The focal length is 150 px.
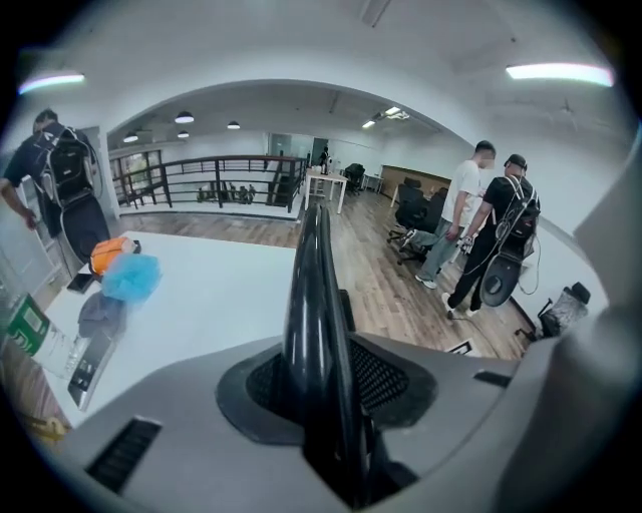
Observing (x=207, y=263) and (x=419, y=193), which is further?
(x=419, y=193)

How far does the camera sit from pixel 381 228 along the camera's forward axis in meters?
2.914

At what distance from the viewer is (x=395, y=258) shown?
2066mm

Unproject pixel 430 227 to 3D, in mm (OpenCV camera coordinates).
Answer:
(1637, -461, 1999)

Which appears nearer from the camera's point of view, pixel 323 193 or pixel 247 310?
pixel 247 310

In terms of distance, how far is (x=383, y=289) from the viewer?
1.504 metres

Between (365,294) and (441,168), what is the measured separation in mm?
4402

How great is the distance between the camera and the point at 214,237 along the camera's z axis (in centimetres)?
187.3

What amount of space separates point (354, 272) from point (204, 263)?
4.852 ft

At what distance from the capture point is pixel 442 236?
137.9 centimetres

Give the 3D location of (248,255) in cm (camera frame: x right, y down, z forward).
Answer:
(-22.5, -0.7, 43.0)

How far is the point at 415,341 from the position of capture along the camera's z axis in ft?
3.383

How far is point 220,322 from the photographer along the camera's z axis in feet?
0.851

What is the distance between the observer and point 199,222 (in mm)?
2163

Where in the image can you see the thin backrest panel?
(313, 302)

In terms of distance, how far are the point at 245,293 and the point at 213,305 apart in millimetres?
78

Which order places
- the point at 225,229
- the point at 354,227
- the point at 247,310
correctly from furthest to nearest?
1. the point at 354,227
2. the point at 225,229
3. the point at 247,310

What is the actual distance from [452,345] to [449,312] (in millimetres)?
384
